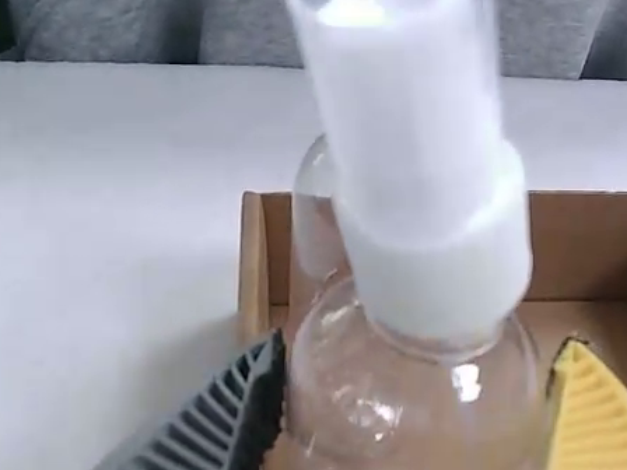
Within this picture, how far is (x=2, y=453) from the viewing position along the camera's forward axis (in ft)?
0.659

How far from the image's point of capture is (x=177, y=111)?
356 millimetres

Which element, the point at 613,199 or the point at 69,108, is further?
the point at 69,108

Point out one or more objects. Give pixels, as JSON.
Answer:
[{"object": "clear spray bottle", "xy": [400, 409]}]

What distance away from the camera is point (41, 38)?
38.0 cm

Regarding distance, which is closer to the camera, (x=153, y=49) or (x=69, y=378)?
(x=69, y=378)

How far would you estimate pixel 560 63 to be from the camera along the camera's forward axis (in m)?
0.375

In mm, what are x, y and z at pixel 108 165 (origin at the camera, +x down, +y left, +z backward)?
(-34, 101, -317)

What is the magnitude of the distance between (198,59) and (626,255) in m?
0.273

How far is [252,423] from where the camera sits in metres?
0.103

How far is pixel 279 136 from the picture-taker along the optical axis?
340mm

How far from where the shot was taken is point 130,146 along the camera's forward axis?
33.1 centimetres

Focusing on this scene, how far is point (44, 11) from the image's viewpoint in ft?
1.206

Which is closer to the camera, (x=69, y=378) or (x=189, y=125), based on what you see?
(x=69, y=378)

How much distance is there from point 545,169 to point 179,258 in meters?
0.186

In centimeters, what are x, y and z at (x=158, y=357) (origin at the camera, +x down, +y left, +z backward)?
(4.6, 5.8, -23.7)

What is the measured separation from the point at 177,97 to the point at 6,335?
0.581 ft

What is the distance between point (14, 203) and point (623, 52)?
0.349 m
